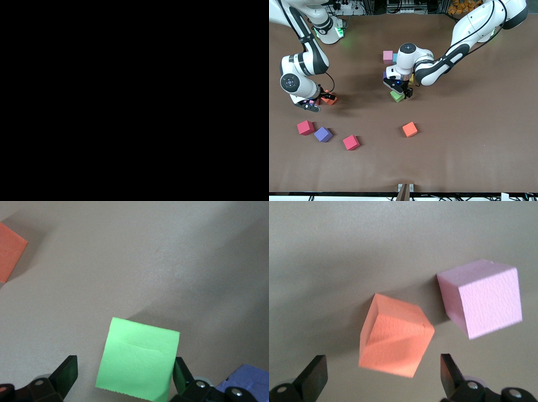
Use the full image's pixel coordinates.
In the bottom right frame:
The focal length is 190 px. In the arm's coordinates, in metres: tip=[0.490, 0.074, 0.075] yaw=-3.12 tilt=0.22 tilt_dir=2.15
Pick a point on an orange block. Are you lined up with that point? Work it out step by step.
Orange block: at (395, 337)
Spot straight below the gripper: (382, 343)
Gap right in the image ≈ 0.013 m
Gap up in the image ≈ 0.006 m
Image right, in the arm's axes = (cos(yaw), sin(yaw)) = (cos(-3.12), sin(-3.12)) = (-1.000, -0.022)
Image up, in the arm's axes = (-sin(yaw), cos(yaw)) = (0.022, -1.000)
Move = gap right × image right + gap up × image up = 0.013 × (-1.000, -0.022) + 0.006 × (0.022, -1.000) = (-0.013, -0.006) m
Goal = tip + move = (0.490, 0.074) + (-0.013, -0.006) = (0.477, 0.068) m
Length of the move = √((-0.013)² + (-0.006)²) = 0.014 m
Lined up (within 0.02 m)? 0.014 < 0.02, so yes
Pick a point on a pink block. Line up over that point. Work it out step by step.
Pink block: at (481, 297)
Spot straight below the gripper: (382, 343)
Gap right in the image ≈ 0.096 m
Gap up in the image ≈ 0.040 m
Image right, in the arm's axes = (cos(yaw), sin(yaw)) = (cos(-3.12), sin(-3.12)) = (-1.000, -0.022)
Image up, in the arm's axes = (-sin(yaw), cos(yaw)) = (0.022, -1.000)
Move = gap right × image right + gap up × image up = 0.096 × (-1.000, -0.022) + 0.040 × (0.022, -1.000) = (-0.095, -0.042) m
Goal = tip + move = (0.490, 0.074) + (-0.095, -0.042) = (0.395, 0.032) m
Length of the move = √((-0.095)² + (-0.042)²) = 0.104 m
Lined up already (within 0.02 m)? 0.104 ≥ 0.02, so no
